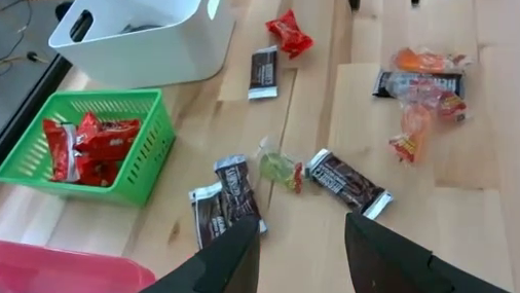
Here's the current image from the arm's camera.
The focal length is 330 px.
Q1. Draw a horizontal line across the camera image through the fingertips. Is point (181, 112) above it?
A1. Yes.

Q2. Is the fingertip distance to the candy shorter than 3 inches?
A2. No.

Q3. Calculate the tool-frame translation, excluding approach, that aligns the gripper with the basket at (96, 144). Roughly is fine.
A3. Left by 7 inches, down by 1 inch.

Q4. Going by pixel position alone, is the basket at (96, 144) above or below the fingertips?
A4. The basket at (96, 144) appears above the fingertips in the photo.

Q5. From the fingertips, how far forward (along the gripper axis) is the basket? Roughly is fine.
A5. About 8 inches.

